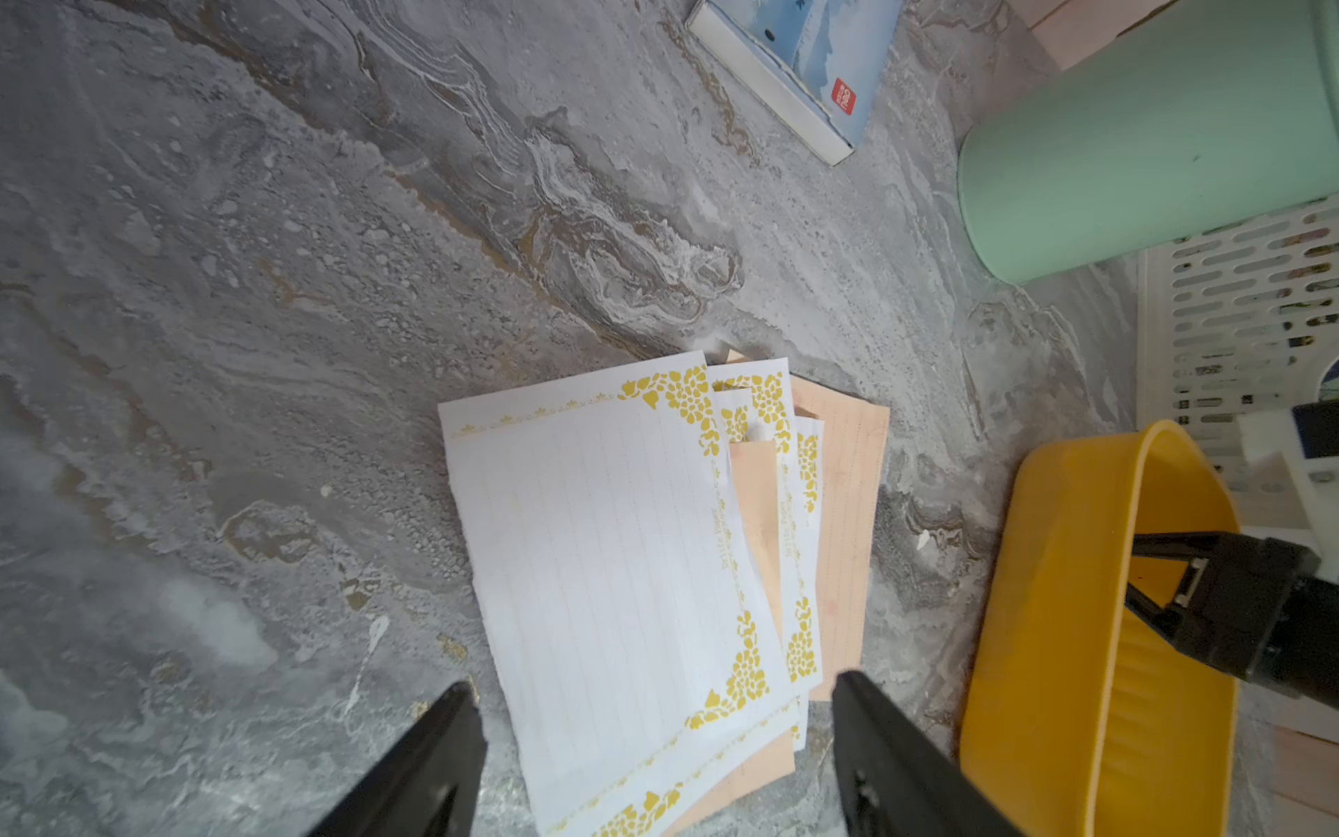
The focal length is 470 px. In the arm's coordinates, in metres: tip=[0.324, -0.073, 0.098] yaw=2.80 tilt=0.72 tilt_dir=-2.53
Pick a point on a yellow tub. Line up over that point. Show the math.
Yellow tub: at (1099, 719)
Going straight down, the gripper lands at: (560, 605)
Error right in the picture ≈ 0.227 m
Error up in the picture ≈ -0.060 m
Picture right, in the arm's axes = (cos(yaw), sin(yaw)) = (cos(2.80), sin(2.80)) = (-0.942, 0.335)
Picture up, in the arm's axes = (-sin(yaw), cos(yaw)) = (-0.335, -0.942)
Move = error right × picture right + error up × picture up = 0.227 × (-0.942, 0.335) + (-0.060) × (-0.335, -0.942) = (-0.194, 0.133) m
New position = tip + move = (0.324, -0.073) + (-0.194, 0.133) = (0.130, 0.060) m
Length of the move = √((-0.194)² + 0.133²) = 0.235 m
Lined up before the move (within 0.02 m)? 0.235 ≥ 0.02, so no
